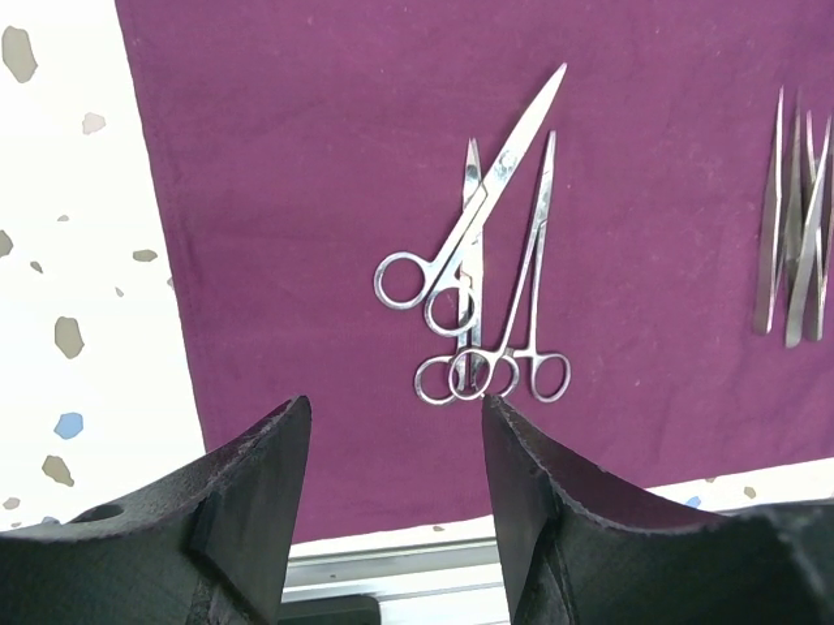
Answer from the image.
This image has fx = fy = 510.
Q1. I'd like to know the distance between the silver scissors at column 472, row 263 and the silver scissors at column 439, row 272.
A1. roughly 0.7 in

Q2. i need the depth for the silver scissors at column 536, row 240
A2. About 10.1 in from the camera.

